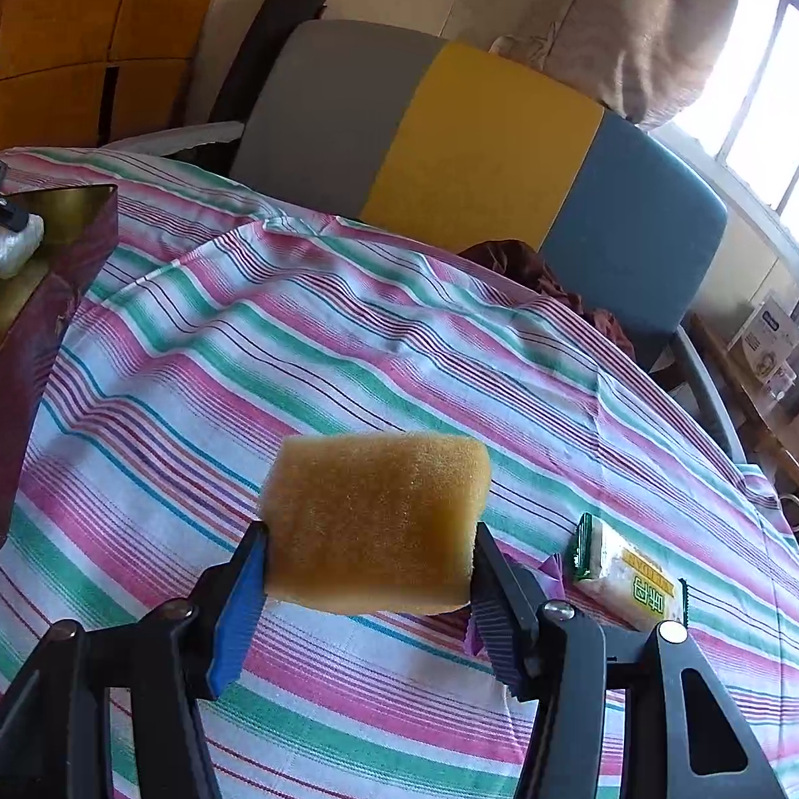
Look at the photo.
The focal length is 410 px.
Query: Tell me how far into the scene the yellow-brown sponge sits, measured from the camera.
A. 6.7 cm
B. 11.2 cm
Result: B
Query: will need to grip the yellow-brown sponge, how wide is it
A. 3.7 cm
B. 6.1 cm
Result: B
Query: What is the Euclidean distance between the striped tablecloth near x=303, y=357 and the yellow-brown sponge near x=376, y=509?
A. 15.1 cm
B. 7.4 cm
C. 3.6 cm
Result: A
